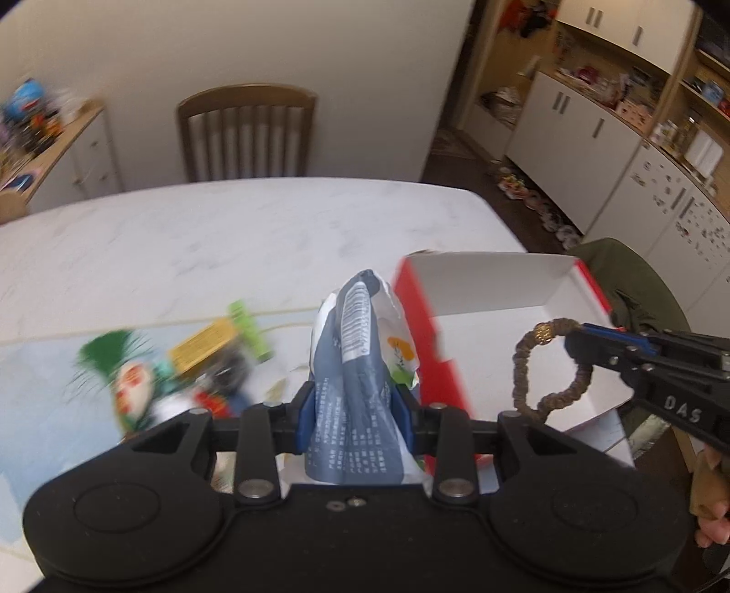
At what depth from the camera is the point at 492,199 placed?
2.197 meters

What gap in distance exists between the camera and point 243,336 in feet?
1.223

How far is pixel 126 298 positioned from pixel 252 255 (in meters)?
0.189

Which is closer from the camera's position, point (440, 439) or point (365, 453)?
point (440, 439)

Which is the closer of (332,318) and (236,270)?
(332,318)

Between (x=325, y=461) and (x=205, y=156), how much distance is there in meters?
1.193

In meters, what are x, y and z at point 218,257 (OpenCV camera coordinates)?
(-0.195, -0.074, 0.442)

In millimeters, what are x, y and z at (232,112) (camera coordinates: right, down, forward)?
(-412, -651, 925)

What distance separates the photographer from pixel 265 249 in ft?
1.528

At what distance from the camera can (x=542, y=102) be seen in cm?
183.6

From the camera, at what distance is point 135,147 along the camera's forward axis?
939mm

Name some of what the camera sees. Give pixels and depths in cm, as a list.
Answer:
- grey-blue plastic packet (356, 364): 12.8 cm
- open box (492, 282): 41.0 cm

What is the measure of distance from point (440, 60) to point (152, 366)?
1.335 meters

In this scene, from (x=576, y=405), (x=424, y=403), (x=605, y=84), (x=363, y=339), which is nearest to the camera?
(x=363, y=339)

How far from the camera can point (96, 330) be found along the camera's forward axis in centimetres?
33.8

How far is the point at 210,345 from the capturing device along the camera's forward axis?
32.7cm

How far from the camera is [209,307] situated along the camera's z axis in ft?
1.287

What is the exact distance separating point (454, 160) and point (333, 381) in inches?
107.91
